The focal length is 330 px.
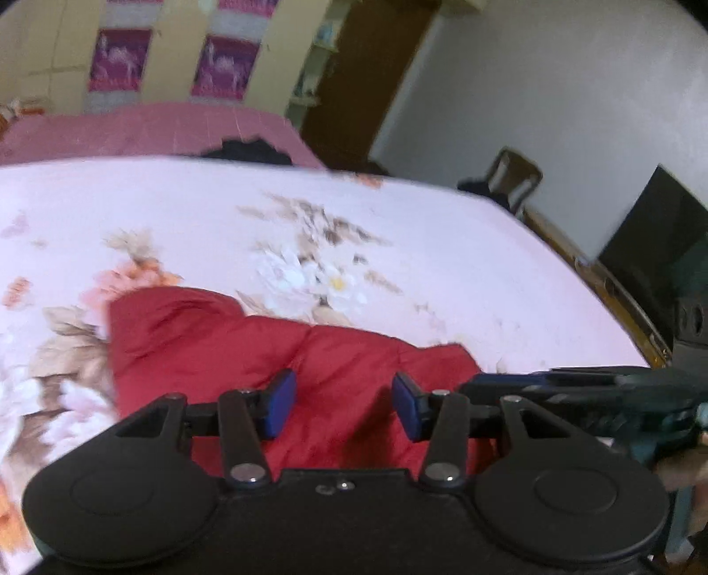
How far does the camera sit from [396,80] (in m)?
2.697

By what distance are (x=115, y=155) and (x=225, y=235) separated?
3.079 feet

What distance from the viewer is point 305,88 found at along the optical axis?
242.4 cm

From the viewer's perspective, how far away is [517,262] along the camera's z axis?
598 mm

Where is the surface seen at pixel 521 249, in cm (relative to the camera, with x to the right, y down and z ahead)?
(40.6, -11.4, 67.5)

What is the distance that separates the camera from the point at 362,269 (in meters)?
0.374

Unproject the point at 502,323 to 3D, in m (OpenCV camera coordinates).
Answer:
(0.210, 0.033, 0.403)

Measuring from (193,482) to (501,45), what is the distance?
9.857ft

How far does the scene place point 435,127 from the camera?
2609mm

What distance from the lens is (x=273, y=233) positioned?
352mm

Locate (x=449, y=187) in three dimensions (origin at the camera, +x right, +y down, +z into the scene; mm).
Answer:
(871, -930, 2557)

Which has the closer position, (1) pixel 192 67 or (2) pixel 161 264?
(2) pixel 161 264

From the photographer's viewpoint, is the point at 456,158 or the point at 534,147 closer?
the point at 534,147

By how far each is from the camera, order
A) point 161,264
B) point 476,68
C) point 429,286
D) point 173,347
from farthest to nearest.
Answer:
point 476,68 > point 429,286 > point 161,264 > point 173,347

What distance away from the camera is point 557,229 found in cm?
172.3

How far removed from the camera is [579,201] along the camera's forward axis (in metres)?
1.610

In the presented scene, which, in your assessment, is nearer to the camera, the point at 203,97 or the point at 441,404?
the point at 441,404

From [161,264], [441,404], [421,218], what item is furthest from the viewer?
[421,218]

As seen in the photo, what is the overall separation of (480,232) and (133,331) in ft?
2.091

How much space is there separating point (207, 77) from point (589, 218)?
103.21 inches

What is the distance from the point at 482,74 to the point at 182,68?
2269 mm

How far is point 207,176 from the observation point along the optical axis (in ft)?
1.301

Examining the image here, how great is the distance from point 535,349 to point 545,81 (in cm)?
232.1
